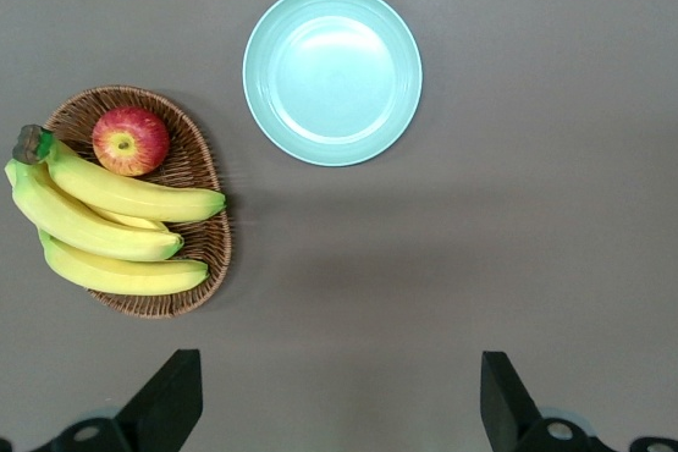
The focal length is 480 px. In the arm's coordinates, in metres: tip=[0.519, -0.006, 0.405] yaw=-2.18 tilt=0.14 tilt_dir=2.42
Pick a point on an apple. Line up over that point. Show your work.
Apple: at (131, 141)
Going straight down, the gripper lands at: (369, 160)
Offset right in the picture ≈ -0.248 m
Offset up in the picture ≈ 0.033 m
Picture right, in the arm's axes = (cos(yaw), sin(yaw)) = (cos(-2.18), sin(-2.18)) = (-0.572, -0.820)
Picture up, in the arm's axes = (-sin(yaw), cos(yaw)) = (0.820, -0.572)
Move = offset right × picture right + offset up × picture up = -0.248 × (-0.572, -0.820) + 0.033 × (0.820, -0.572) = (0.169, 0.184) m
Target = tip + move = (0.519, -0.006) + (0.169, 0.184) = (0.688, 0.178) m
Distance to move = √(0.169² + 0.184²) = 0.250 m
Lined up before the move (within 0.02 m)? 0.250 ≥ 0.02, so no
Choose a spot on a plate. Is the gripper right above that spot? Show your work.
Plate: at (332, 58)
Going straight down, the gripper lands at: (369, 160)
Offset right in the picture ≈ -0.038 m
Offset up in the picture ≈ 0.115 m
Picture right, in the arm's axes = (cos(yaw), sin(yaw)) = (cos(-2.18), sin(-2.18)) = (-0.572, -0.820)
Picture up, in the arm's axes = (-sin(yaw), cos(yaw)) = (0.820, -0.572)
Move = offset right × picture right + offset up × picture up = -0.038 × (-0.572, -0.820) + 0.115 × (0.820, -0.572) = (0.116, -0.035) m
Target = tip + move = (0.519, -0.006) + (0.116, -0.035) = (0.635, -0.041) m
Distance to move = √(0.116² + (-0.035)²) = 0.121 m
Lined up (within 0.02 m)? 0.121 ≥ 0.02, so no
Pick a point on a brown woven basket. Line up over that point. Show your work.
Brown woven basket: at (188, 165)
Going straight down, the gripper lands at: (369, 160)
Offset right in the picture ≈ -0.211 m
Offset up in the picture ≈ -0.003 m
Picture right, in the arm's axes = (cos(yaw), sin(yaw)) = (cos(-2.18), sin(-2.18)) = (-0.572, -0.820)
Picture up, in the arm's axes = (-sin(yaw), cos(yaw)) = (0.820, -0.572)
Move = offset right × picture right + offset up × picture up = -0.211 × (-0.572, -0.820) + (-0.003) × (0.820, -0.572) = (0.118, 0.175) m
Target = tip + move = (0.519, -0.006) + (0.118, 0.175) = (0.637, 0.169) m
Distance to move = √(0.118² + 0.175²) = 0.211 m
Lined up before the move (within 0.02 m)? 0.211 ≥ 0.02, so no
